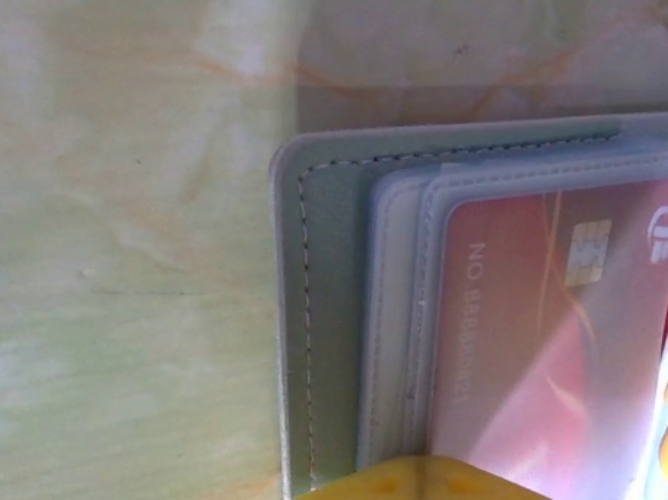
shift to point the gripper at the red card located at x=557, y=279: right: 2.2cm and up: 2.7cm
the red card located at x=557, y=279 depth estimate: 9.1cm
